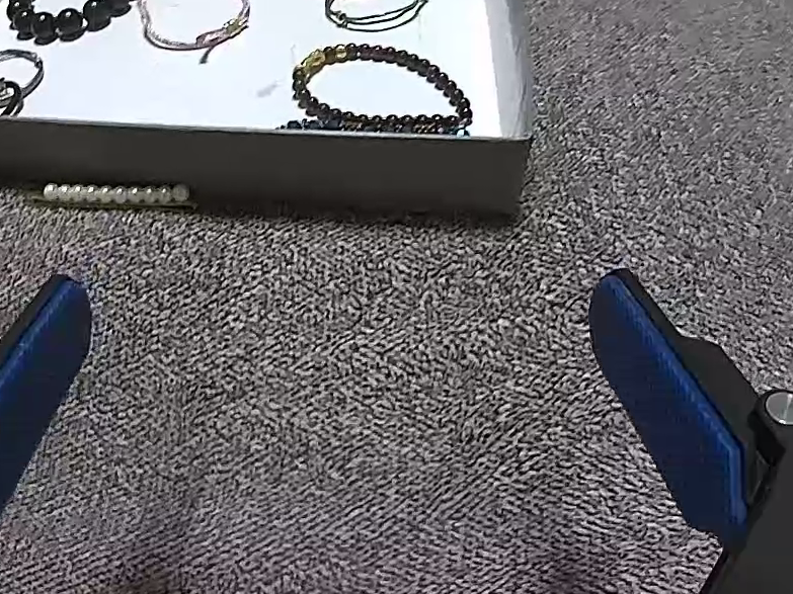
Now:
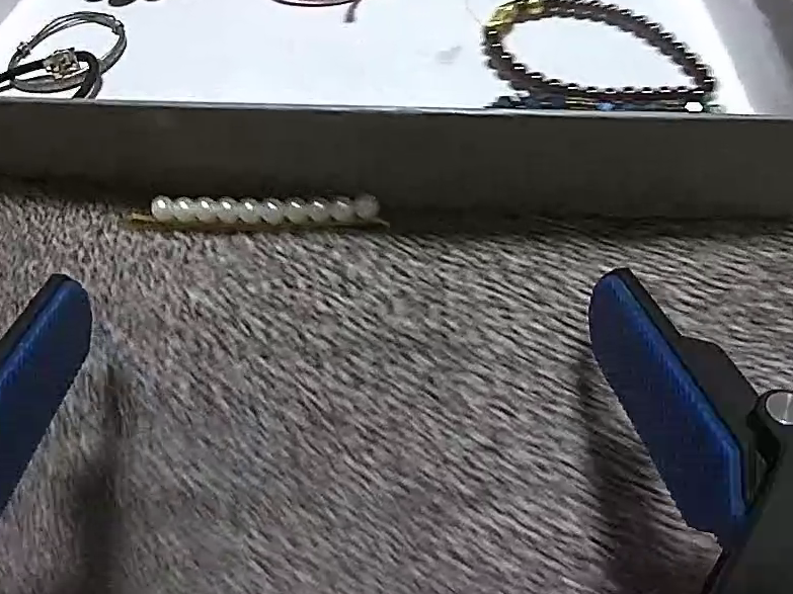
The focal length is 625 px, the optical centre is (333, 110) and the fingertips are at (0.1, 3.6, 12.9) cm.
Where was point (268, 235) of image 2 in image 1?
[118, 210]
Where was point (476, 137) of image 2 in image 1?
[264, 148]
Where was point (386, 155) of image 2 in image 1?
[203, 160]
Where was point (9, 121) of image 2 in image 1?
out of view
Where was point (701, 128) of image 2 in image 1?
[427, 145]
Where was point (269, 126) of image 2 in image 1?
[129, 139]
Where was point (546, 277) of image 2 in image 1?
[297, 247]
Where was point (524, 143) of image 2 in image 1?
[297, 153]
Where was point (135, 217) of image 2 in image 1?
[34, 197]
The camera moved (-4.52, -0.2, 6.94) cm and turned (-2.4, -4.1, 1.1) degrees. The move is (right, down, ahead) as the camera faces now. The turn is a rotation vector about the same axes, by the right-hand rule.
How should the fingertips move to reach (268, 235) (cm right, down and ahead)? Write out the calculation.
In image 1: (118, 210)
Lens distortion: too large to triangulate
Depth: about 15.0 cm
Right of the camera = (x - centre x) * depth / focal length = (268 - 333) * 15.0 / 625 = -1.6 cm
Down from the camera = (y - centre y) * depth / focal length = (235 - 110) * 15.0 / 625 = 3.0 cm
Offset = (right, down, depth) - fingertips = (-1.6, 3.0, 15.0) - (0.1, 3.6, 12.9) = (-1.7, -0.6, 2.1) cm
If I closed now, would that point be between the fingertips? no
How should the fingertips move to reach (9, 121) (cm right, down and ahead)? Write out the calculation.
In image 1: out of view, so can't triangulate
Depth: about 15.0 cm
Right of the camera: about -8.6 cm
Down from the camera: about 0.3 cm
Offset = (right, down, depth) - fingertips = (-8.6, 0.3, 15.0) - (0.1, 3.6, 12.9) = (-8.7, -3.3, 2.1) cm
If I closed now, would that point be between the fingertips? no
